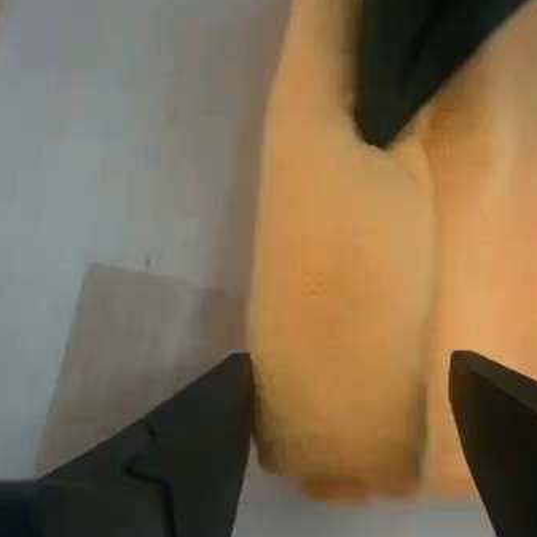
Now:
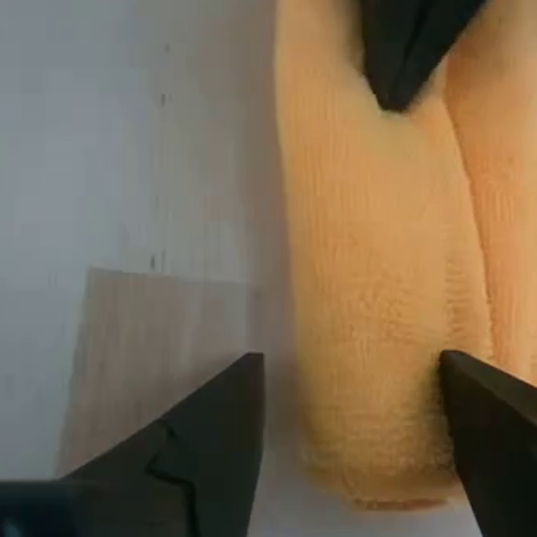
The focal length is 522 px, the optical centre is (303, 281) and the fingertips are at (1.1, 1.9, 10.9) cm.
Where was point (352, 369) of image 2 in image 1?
[318, 375]
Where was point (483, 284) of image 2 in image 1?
[440, 311]
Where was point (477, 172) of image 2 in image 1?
[444, 212]
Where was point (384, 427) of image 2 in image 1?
[345, 430]
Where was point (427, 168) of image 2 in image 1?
[401, 204]
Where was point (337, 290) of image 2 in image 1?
[311, 303]
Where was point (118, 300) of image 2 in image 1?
[113, 296]
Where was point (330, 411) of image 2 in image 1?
[298, 412]
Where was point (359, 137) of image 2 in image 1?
[341, 164]
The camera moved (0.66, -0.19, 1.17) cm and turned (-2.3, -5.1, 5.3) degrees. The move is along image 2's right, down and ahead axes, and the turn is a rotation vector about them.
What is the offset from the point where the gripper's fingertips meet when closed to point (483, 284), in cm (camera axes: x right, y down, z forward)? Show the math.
Match in image 1: (440, 311)
Lens distortion: small
With the camera's turn undone = (440, 311) rotated by (2.3, 5.1, -5.3) degrees = (492, 275)
Parallax in x = 492 - 483 = 9 px, too small to triangulate
Depth by eye ≈ 12.1 cm
Right of the camera = (x - centre x) × depth / focal length = (483 - 303) × 12.1 / 522 = 4.2 cm
Down from the camera = (y - centre y) × depth / focal length = (284 - 281) × 12.1 / 522 = 0.1 cm
From the fingertips = (right, down, depth) - fingertips = (4.2, 0.1, 12.1) - (1.1, 1.9, 10.9) = (3.1, -1.8, 1.2) cm
Would closing now pinch that exact spot? no
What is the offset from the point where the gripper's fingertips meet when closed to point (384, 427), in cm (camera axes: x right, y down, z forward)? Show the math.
Match in image 1: (345, 430)
Lens distortion: small
With the camera's turn undone = (345, 430) rotated by (2.3, 5.1, -5.3) degrees = (404, 403)
Parallax in y = 403 - 427 = -24 px
Pixels from centre = 403 - 281 = 122 px
Depth = (focal length × move down - pixels from centre × move ahead) / parallax = (522 × (-0.19) - 122 × 1.17) / (-24) = (-99.18 - 142.74) / (-24) = -241.92 / (-24) = 10.1 cm
Right of the camera = (x - centre x) × depth / focal length = (384 - 303) × 10.1 / 522 = 1.6 cm
Down from the camera = (y - centre y) × depth / focal length = (427 - 281) × 10.1 / 522 = 2.8 cm
From the fingertips = (right, down, depth) - fingertips = (1.6, 2.8, 10.1) - (1.1, 1.9, 10.9) = (0.5, 0.9, -0.8) cm
Would closing now pinch that exact spot? yes
